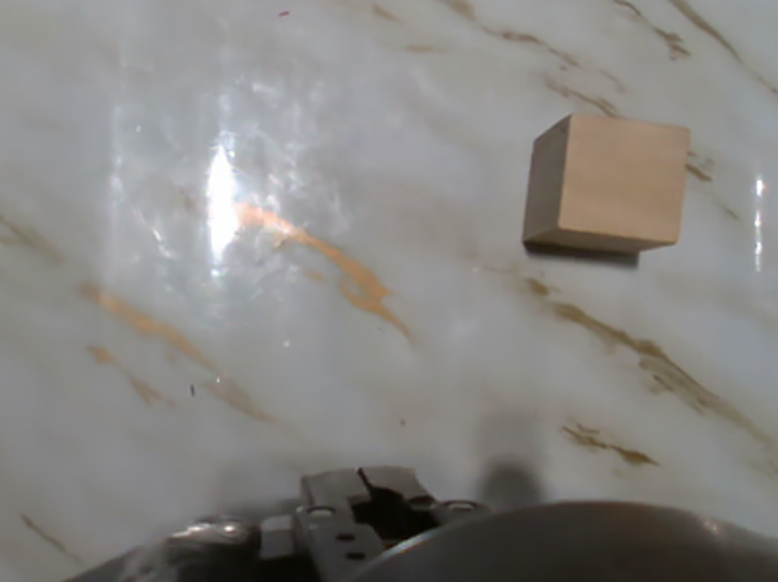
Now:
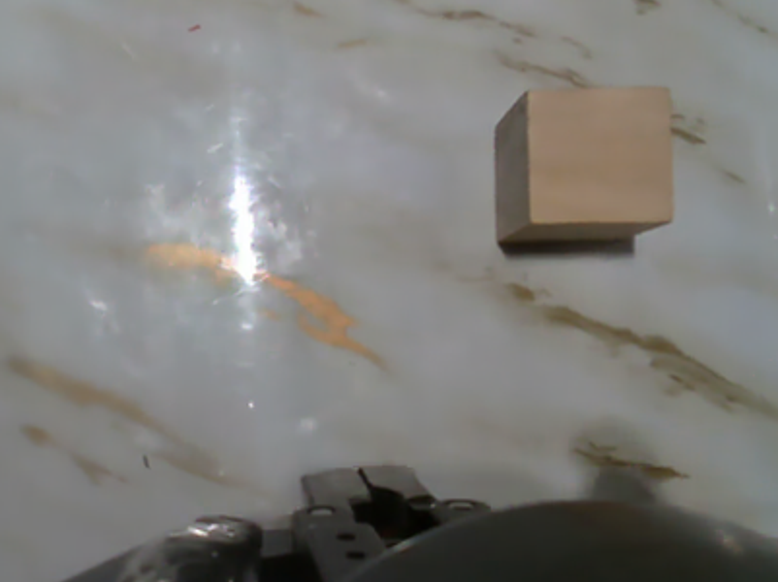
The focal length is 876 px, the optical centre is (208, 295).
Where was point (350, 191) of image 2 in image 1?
[400, 178]
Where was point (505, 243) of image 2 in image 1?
[529, 242]
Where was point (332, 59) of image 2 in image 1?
[401, 60]
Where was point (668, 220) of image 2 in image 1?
[673, 242]
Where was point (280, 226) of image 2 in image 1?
[335, 199]
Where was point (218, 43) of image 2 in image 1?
[302, 32]
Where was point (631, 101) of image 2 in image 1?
[657, 134]
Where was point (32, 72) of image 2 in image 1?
[133, 34]
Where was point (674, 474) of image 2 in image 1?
[646, 460]
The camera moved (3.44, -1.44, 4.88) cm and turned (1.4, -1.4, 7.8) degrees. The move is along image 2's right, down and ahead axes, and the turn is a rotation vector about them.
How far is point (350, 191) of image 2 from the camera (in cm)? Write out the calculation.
Same point in image 1: (400, 178)
Lens distortion: small
With the camera's turn undone = (400, 178) rotated by (-1.4, 1.4, -7.8) degrees = (406, 173)
Parallax in x = 406 - 350 = 56 px
Pixels from centre = 406 - 208 = 198 px
Depth = (focal length * move right - pixels from centre * move ahead) / parallax = (876 * 3.44 - 198 * 4.88) / 56 = (3013.44 - 966.24) / 56 = 2047.2 / 56 = 36.6 cm
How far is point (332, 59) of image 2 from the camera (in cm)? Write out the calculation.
Same point in image 1: (401, 60)
Lens distortion: small
With the camera's turn undone = (401, 60) rotated by (-1.4, 1.4, -7.8) degrees = (390, 56)
Parallax in x = 390 - 332 = 58 px
Pixels from centre = 390 - 208 = 182 px
Depth = (focal length * move right - pixels from centre * move ahead) / parallax = (876 * 3.44 - 182 * 4.88) / 58 = (3013.44 - 888.16) / 58 = 2125.28 / 58 = 36.6 cm
